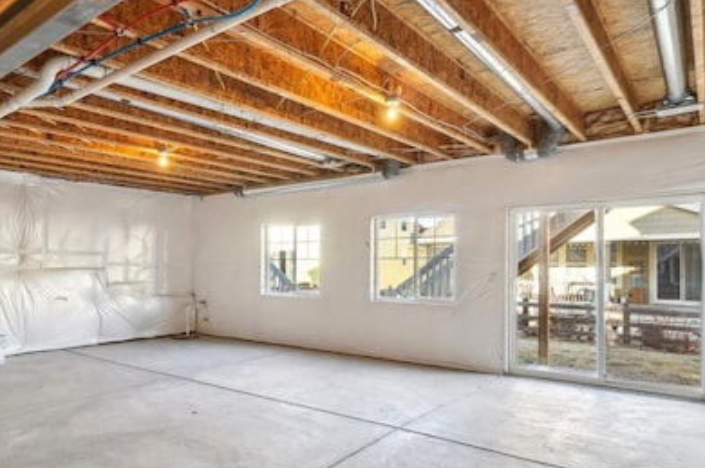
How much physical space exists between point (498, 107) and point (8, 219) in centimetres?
591

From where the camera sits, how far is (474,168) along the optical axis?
584 centimetres

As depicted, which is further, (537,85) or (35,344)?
(35,344)

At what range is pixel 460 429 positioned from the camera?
3632mm

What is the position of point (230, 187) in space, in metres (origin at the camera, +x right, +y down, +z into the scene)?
(-2.00, -0.74, 7.48)

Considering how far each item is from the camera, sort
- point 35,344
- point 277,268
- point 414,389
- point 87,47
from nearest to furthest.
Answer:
point 87,47 < point 414,389 < point 35,344 < point 277,268

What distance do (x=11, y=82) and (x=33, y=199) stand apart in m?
3.43

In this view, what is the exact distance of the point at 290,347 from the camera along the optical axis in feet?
22.6

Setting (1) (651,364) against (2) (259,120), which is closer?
(2) (259,120)

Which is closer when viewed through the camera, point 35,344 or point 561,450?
point 561,450

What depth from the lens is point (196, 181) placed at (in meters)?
6.88

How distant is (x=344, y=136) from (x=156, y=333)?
493cm

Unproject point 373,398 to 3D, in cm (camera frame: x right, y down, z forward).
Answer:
(16, 152, 435)

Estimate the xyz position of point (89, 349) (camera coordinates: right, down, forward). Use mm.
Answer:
(-3780, 1657, 6186)

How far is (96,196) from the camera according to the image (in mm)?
6683

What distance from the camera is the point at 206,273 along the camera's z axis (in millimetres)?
7964

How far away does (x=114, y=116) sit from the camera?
3819 millimetres

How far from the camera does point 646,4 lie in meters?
3.02

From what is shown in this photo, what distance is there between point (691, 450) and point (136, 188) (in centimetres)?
713

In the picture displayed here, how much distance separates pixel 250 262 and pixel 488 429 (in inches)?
189

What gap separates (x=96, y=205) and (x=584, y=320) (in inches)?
277

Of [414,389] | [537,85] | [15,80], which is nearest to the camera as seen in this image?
[15,80]

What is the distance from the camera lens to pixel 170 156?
5.28 meters
